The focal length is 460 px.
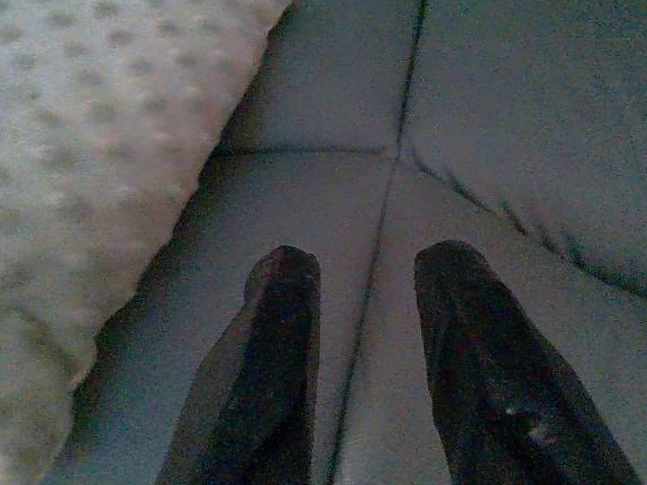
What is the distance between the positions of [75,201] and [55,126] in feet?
0.12

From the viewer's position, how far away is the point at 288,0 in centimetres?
26.8

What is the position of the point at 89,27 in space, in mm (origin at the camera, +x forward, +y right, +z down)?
(203, -106, -97)

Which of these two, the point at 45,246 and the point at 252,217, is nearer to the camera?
the point at 45,246

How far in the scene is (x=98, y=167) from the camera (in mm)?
172

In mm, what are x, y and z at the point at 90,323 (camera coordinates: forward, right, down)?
(161, -82, 29)

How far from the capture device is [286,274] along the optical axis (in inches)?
3.18

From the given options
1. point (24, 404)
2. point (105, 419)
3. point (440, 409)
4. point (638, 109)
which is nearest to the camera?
point (440, 409)

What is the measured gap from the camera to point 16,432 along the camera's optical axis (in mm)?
132

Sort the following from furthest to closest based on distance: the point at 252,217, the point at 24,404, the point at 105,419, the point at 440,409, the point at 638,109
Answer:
the point at 638,109 → the point at 252,217 → the point at 105,419 → the point at 24,404 → the point at 440,409

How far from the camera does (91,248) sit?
162mm

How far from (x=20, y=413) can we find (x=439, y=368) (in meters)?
0.12

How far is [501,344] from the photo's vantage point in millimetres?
64

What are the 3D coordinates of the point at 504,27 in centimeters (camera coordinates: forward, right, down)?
(31.5, 13.0, -15.4)

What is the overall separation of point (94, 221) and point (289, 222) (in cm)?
9.2

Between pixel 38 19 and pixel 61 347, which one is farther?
pixel 38 19

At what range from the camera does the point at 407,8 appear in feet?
1.05

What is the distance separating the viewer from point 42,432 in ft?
0.45

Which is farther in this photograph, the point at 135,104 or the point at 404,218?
the point at 404,218

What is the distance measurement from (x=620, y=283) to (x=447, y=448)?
0.23 m

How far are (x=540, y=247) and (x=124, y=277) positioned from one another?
0.21m

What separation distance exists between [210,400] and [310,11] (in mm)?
293

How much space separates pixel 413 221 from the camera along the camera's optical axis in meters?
0.24
